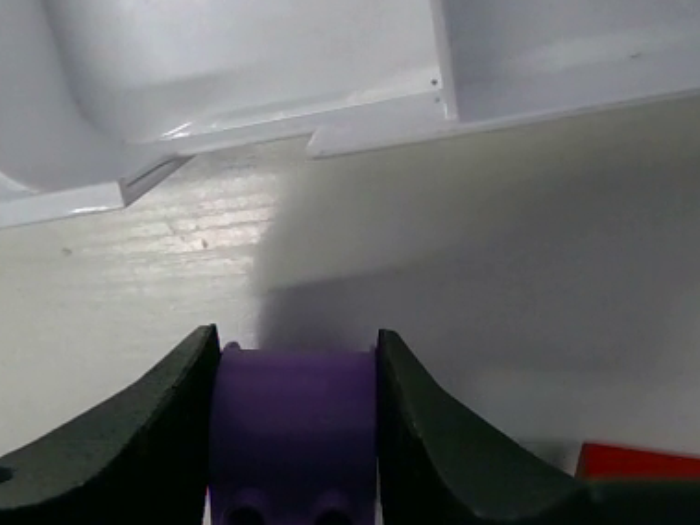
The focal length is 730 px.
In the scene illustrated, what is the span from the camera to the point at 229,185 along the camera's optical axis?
15.7cm

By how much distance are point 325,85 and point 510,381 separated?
0.255 ft

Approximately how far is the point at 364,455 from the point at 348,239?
4.9 centimetres

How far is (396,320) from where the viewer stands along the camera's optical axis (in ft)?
0.538

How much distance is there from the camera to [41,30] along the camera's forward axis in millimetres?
142

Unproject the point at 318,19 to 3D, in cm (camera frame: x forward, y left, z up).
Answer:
(13.8, 0.6, 4.7)

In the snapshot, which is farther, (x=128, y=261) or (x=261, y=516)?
(x=128, y=261)

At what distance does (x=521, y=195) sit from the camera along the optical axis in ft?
0.492

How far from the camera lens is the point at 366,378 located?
13.5 centimetres

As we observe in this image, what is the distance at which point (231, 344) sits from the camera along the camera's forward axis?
0.485 ft

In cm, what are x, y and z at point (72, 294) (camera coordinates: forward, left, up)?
(17.2, 6.7, -0.8)

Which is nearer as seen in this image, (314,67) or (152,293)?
(314,67)

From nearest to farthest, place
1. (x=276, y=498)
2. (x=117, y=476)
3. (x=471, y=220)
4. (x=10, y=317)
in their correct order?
(x=117, y=476) → (x=276, y=498) → (x=471, y=220) → (x=10, y=317)

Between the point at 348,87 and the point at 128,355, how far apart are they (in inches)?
3.39

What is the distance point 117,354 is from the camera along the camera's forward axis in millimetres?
177

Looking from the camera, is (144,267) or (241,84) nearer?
(241,84)

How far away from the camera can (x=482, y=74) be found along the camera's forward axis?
13.8 cm

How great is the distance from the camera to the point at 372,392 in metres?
0.133

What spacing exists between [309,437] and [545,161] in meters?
0.072

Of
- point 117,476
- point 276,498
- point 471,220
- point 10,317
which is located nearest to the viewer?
point 117,476

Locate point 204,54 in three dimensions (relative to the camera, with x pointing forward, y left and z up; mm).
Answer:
(144, 29, 42)
